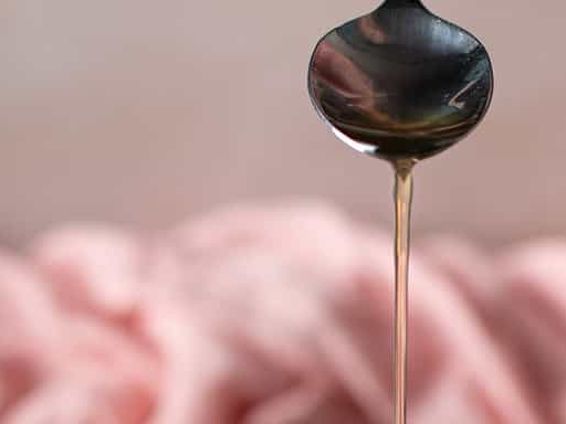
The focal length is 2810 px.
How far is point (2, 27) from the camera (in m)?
1.088
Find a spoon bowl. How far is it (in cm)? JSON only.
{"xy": [400, 82], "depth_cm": 55.5}
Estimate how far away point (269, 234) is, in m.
1.077
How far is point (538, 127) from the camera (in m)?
1.100
